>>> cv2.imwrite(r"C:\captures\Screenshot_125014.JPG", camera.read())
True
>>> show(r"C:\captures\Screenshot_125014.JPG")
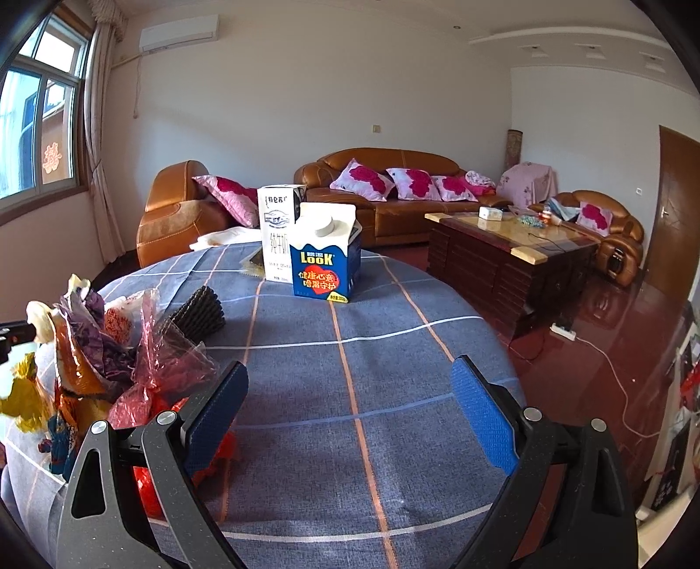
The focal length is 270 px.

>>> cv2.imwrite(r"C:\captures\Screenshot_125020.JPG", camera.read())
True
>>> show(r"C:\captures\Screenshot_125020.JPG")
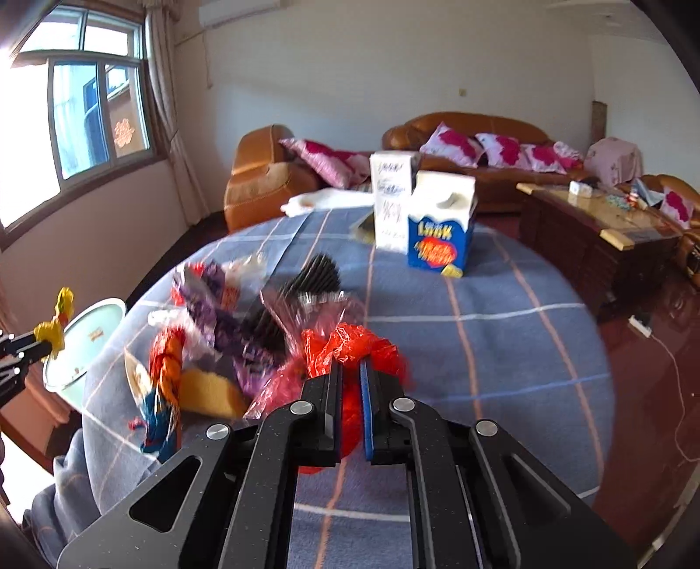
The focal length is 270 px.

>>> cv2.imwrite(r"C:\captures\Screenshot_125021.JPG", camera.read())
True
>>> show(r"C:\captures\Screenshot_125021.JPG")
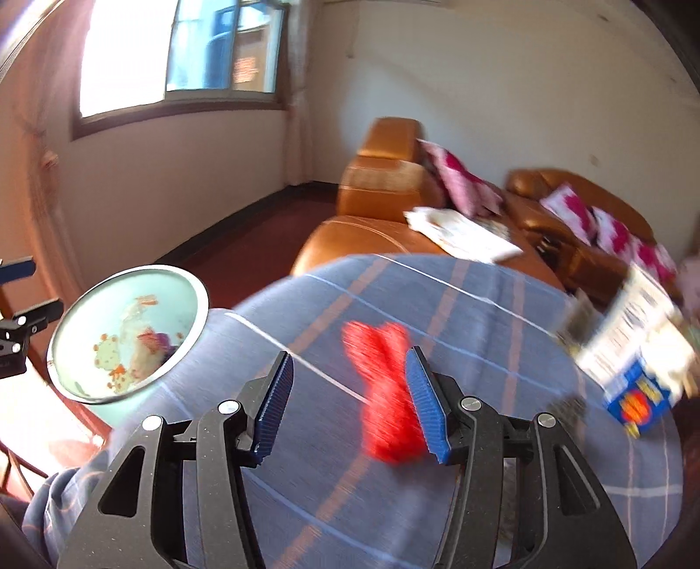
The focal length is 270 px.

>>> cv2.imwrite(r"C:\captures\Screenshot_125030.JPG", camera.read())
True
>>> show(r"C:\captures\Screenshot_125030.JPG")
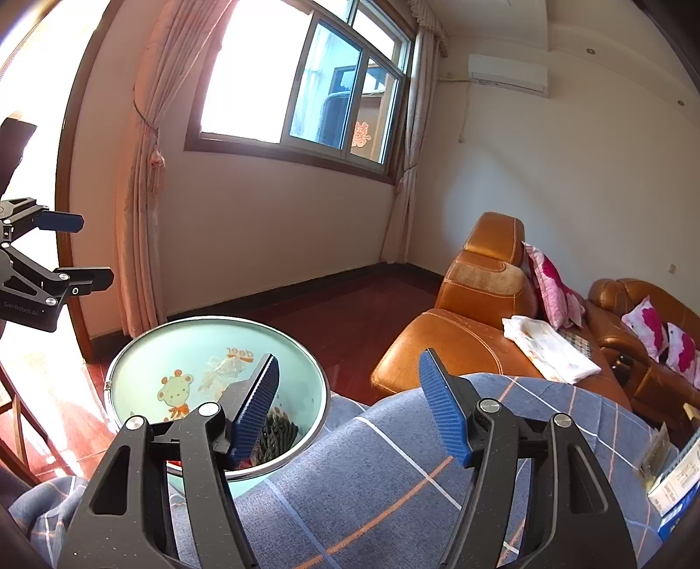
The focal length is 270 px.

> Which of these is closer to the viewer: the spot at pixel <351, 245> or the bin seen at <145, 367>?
The bin seen at <145, 367>, I think.
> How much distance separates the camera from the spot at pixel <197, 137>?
86.8 centimeters, roughly.
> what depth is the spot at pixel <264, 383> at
Close to 9.7 centimeters.
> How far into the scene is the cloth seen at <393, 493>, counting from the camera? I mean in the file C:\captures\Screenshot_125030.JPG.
That's 13.5 centimeters.
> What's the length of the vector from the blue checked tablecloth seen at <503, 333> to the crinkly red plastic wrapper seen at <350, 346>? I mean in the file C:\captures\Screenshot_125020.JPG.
Just about 16.5 centimeters.
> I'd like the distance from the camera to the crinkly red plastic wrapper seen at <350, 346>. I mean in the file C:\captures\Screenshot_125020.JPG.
Estimated at 11.8 centimeters.
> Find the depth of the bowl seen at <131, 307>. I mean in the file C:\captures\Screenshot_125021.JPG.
About 29.9 centimeters from the camera.
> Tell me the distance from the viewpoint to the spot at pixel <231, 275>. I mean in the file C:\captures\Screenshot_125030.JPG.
131.2 centimeters from the camera.
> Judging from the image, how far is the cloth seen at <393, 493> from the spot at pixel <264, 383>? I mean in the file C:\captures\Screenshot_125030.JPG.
I get 12.1 centimeters.
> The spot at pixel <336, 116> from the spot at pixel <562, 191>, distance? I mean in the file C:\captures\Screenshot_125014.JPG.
Roughly 326.5 centimeters.
